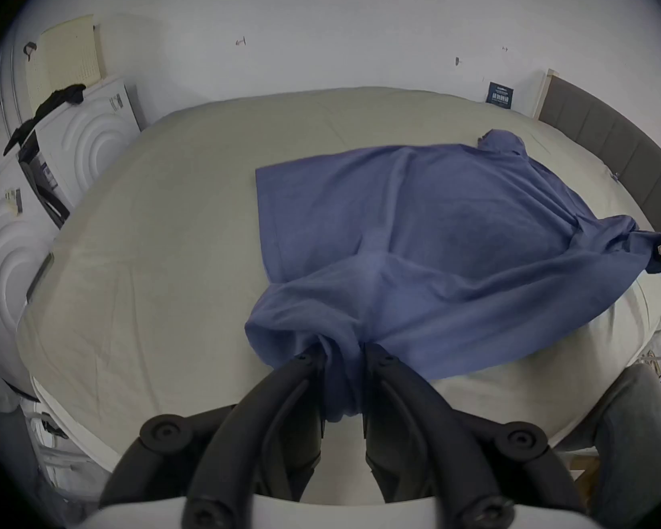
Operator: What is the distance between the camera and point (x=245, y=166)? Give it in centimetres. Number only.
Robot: 36.0
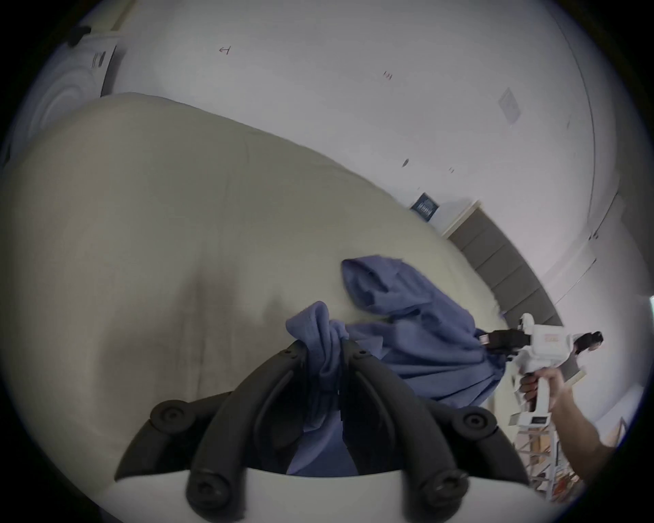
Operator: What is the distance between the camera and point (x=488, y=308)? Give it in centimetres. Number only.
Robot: 62.7
